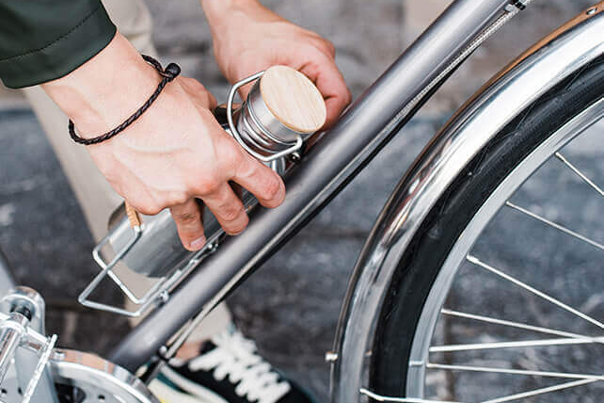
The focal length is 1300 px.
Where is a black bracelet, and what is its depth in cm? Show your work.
Position in the image: (139, 112)
Endpoints: (84, 145), (179, 66)
Apparent size = √((179 − 84)² + (145 − 66)²) = 124 px
True size ≈ 8.2 cm
Depth = focal length × true size ÷ apparent size = 1300 × 8.2 ÷ 124 = 86.0 cm
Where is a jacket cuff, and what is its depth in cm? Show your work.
Position in the image: (57, 53)
Endpoints: (2, 80), (114, 24)
Apparent size = √((114 − 2)² + (80 − 24)²) = 125 px
True size ≈ 8.0 cm
Depth = focal length × true size ÷ apparent size = 1300 × 8.0 ÷ 125 = 83.2 cm
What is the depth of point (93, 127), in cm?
85.9
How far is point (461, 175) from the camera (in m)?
0.89
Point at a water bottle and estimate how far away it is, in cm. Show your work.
Position in the image: (257, 134)
Endpoints: (127, 265), (309, 81)
Apparent size = √((309 − 127)² + (265 − 81)²) = 259 px
True size ≈ 17.6 cm
Depth = focal length × true size ÷ apparent size = 1300 × 17.6 ÷ 259 = 88.3 cm
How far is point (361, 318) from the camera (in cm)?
94.8
